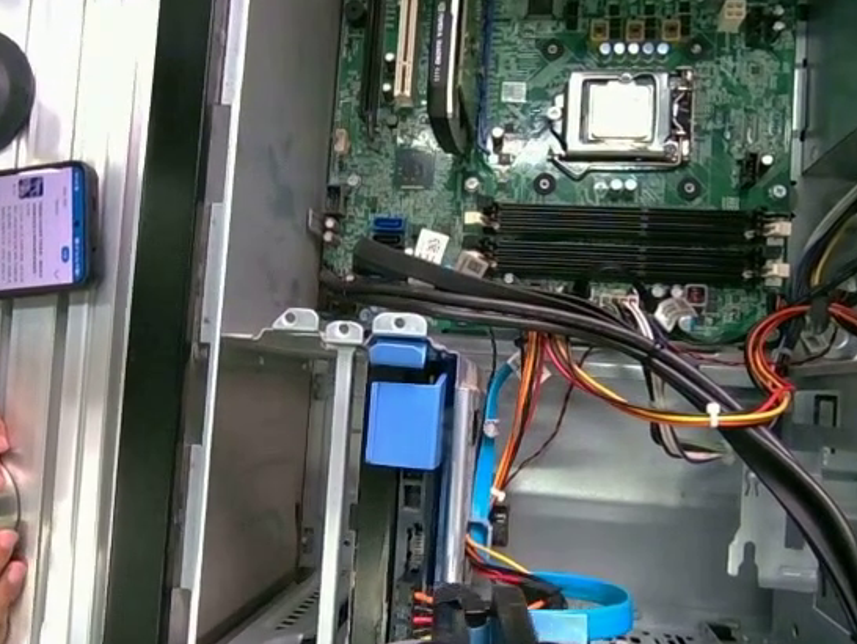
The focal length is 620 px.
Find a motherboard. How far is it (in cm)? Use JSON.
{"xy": [576, 137], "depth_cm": 32.6}
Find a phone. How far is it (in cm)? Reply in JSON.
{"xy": [16, 228], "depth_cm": 37.9}
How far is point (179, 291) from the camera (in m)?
0.19
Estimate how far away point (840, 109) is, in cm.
28.5
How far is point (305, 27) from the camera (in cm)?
30.6
